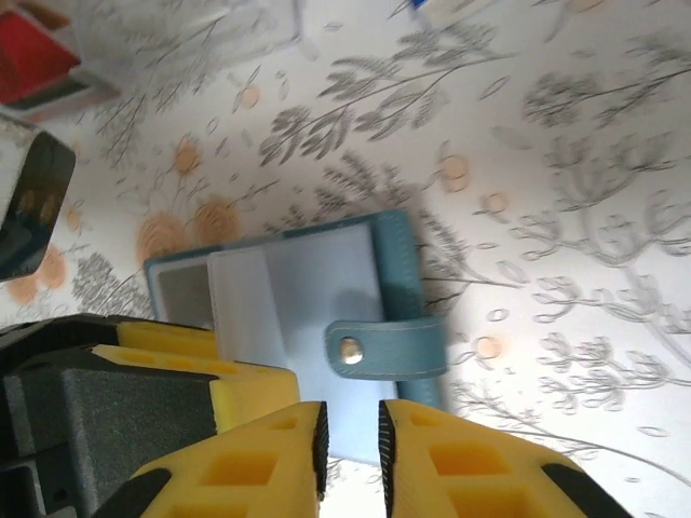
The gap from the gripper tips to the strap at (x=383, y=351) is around 0.05 meters.
